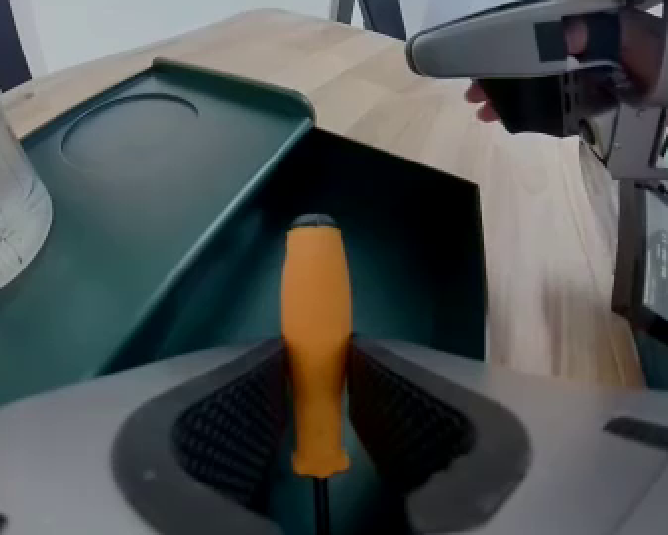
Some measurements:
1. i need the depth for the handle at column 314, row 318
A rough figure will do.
About 4 in.
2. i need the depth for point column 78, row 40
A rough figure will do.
About 17 in.
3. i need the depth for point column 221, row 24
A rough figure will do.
About 17 in.
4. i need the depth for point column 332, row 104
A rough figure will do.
About 12 in.
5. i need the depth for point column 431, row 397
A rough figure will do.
About 3 in.
